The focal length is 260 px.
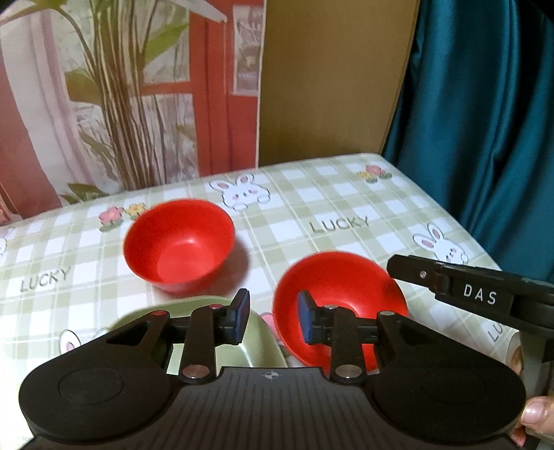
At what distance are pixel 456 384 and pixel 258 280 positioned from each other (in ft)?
0.707

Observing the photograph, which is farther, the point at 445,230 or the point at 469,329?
the point at 445,230

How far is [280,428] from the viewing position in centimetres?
4.1

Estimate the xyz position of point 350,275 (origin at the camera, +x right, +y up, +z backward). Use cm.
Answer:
(6.6, -3.7, -21.7)

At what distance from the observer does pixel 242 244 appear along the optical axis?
0.284m

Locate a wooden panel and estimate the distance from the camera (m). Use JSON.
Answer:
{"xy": [332, 80], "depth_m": 0.358}

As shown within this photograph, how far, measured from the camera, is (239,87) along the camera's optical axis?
32.7 cm

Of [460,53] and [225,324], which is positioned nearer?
[225,324]

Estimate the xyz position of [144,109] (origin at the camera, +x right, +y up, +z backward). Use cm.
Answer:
(-18.0, 17.0, -30.1)

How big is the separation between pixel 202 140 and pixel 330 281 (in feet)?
0.924

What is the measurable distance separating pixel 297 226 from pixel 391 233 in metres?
0.124

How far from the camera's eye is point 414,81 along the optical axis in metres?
0.386

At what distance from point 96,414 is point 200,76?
1.199 feet

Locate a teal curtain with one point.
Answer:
(485, 121)

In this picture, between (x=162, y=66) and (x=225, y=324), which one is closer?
(x=225, y=324)

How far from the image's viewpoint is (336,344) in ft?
0.237

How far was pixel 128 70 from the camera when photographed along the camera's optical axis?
0.248 m

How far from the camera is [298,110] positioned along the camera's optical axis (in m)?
0.385

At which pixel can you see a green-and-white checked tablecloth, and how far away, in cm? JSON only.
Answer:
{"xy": [312, 194], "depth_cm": 36.1}

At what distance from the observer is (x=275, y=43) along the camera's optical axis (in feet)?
0.969

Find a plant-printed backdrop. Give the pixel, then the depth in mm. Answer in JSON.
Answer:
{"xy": [121, 93], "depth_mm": 268}
